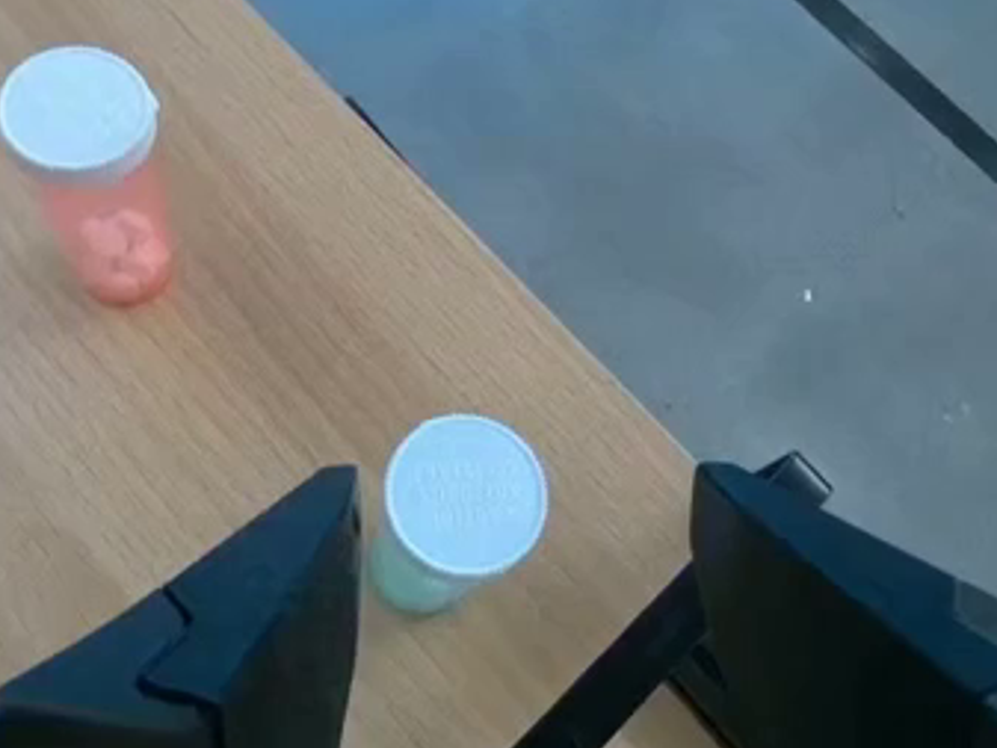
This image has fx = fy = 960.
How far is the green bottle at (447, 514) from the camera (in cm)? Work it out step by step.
Real size ≈ 2.6 cm
Endpoints: (384, 502), (544, 533)
Apparent size = √((544 - 384)² + (533 - 502)²) = 163 px
Depth = focal length · real size / apparent size = 960 · 2.6 / 163 = 15.3 cm
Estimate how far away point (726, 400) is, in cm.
136.4
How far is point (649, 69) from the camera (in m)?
1.58
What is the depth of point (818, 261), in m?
1.49
